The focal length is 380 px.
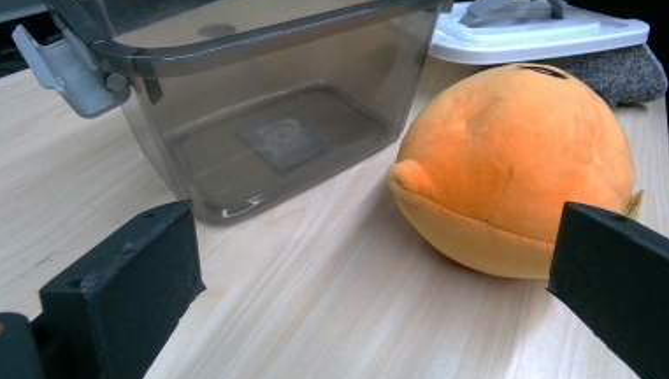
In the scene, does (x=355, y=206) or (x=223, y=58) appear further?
(x=355, y=206)

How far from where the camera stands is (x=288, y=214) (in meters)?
0.270

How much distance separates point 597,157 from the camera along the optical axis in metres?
0.187

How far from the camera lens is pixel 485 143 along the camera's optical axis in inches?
7.31

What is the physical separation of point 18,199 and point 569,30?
49.3 cm

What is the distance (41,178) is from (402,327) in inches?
11.14

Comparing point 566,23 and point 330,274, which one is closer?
point 330,274

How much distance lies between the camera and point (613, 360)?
0.656ft

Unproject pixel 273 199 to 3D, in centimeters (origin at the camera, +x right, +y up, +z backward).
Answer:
(-4.3, -0.7, -27.0)

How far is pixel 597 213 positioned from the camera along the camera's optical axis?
0.080 m

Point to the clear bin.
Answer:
[258, 92]

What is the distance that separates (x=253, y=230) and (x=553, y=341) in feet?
0.627

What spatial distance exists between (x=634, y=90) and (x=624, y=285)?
40.5cm

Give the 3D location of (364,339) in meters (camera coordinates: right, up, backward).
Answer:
(0.016, -0.081, -0.206)

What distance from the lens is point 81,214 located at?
10.34 inches

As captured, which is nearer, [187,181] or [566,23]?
[187,181]

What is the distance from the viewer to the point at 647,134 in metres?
0.355

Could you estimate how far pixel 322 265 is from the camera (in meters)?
0.239
